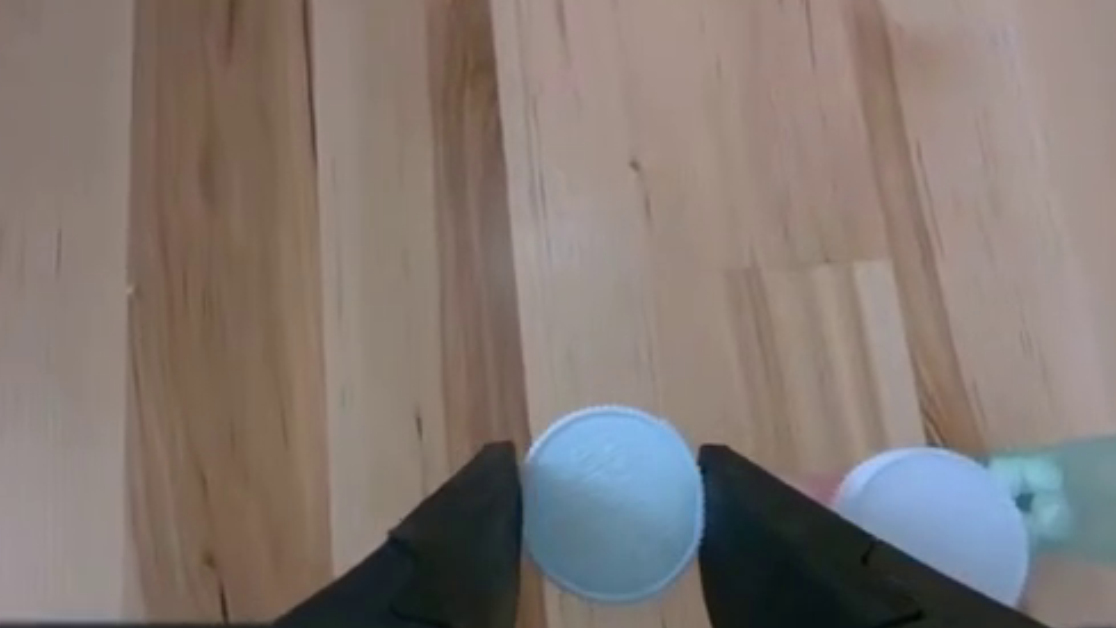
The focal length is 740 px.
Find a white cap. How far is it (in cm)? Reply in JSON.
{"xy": [920, 494], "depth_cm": 10.1}
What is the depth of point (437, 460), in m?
0.159
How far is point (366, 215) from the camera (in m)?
0.170
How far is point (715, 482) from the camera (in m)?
0.093
